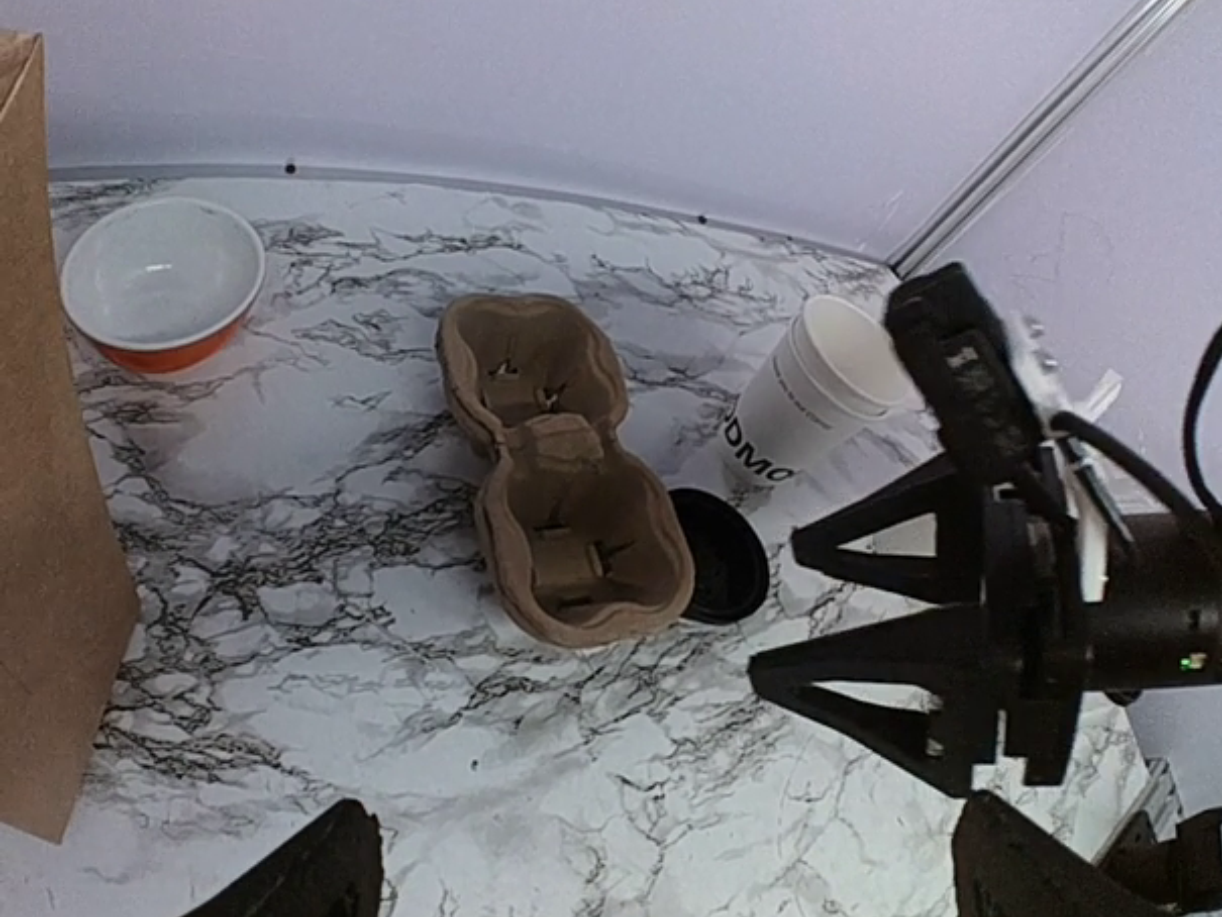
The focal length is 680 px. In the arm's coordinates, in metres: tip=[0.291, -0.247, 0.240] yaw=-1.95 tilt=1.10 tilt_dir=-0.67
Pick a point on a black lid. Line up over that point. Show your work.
Black lid: pixel (730, 556)
Where the gripper would land: (416, 863)
Error right in the image ≈ 0.173 m
Error up in the image ≈ 0.199 m
Image right, in the arm's axes = (cos(yaw), sin(yaw)) = (cos(-1.95), sin(-1.95)) = (-0.370, -0.929)
Image up, in the arm's axes = (-sin(yaw), cos(yaw)) = (0.929, -0.370)
Move = error right × image right + error up × image up = 0.173 × (-0.370, -0.929) + 0.199 × (0.929, -0.370) = (0.121, -0.234) m
Goal = tip + move = (0.291, -0.247) + (0.121, -0.234) = (0.412, -0.481) m
Length of the move = √(0.121² + (-0.234)²) = 0.263 m
Lined up before moving (within 0.02 m)? 0.263 ≥ 0.02, so no
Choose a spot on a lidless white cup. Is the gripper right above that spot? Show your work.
Lidless white cup: pixel (833, 378)
Where the gripper would land: (416, 863)
Error right in the image ≈ 0.175 m
Error up in the image ≈ 0.260 m
Image right, in the arm's axes = (cos(yaw), sin(yaw)) = (cos(-1.95), sin(-1.95)) = (-0.370, -0.929)
Image up, in the arm's axes = (-sin(yaw), cos(yaw)) = (0.929, -0.370)
Move = error right × image right + error up × image up = 0.175 × (-0.370, -0.929) + 0.260 × (0.929, -0.370) = (0.177, -0.259) m
Goal = tip + move = (0.291, -0.247) + (0.177, -0.259) = (0.468, -0.506) m
Length of the move = √(0.177² + (-0.259)²) = 0.314 m
Lined up (within 0.02 m)? 0.314 ≥ 0.02, so no
